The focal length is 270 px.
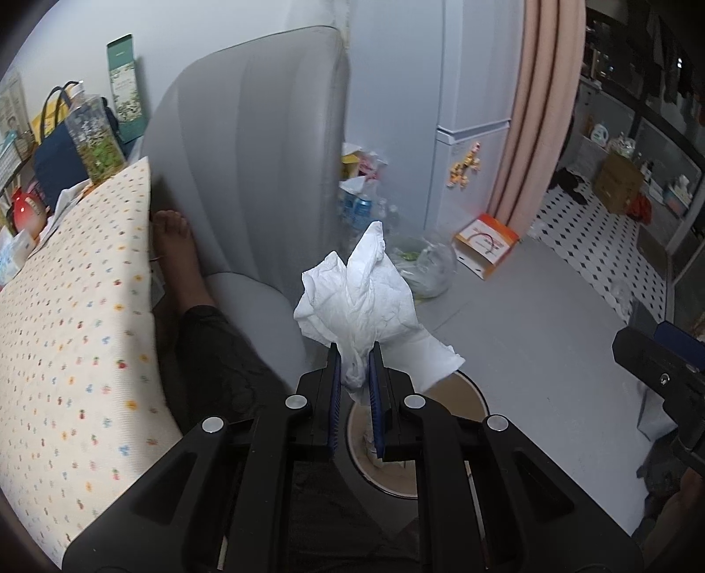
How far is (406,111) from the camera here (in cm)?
72.4

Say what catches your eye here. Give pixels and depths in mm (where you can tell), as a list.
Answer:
- dotted tablecloth (75,331)
- round cream bin (478,399): 397 mm
- crumpled white tissue (357,300): 119 mm

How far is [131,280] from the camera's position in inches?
7.42

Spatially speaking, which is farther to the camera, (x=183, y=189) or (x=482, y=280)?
(x=482, y=280)

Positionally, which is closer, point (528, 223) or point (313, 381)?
point (313, 381)

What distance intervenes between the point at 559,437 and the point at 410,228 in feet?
3.295

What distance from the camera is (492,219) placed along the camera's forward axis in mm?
1124

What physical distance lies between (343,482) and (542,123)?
1.214 metres

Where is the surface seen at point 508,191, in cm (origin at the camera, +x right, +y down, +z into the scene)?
(69.8, -40.2, 101.7)

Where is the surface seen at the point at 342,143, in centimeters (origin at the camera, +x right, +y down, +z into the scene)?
(-1.0, -13.6, 24.3)

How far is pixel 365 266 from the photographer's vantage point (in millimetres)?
122

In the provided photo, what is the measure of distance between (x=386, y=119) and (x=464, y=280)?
27.57 inches

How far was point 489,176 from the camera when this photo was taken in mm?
969

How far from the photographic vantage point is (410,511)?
563mm

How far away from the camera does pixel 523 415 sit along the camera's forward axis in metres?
0.704

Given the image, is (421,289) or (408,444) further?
(421,289)

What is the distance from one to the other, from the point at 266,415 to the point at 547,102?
1.151 m

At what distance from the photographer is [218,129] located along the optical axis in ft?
1.200
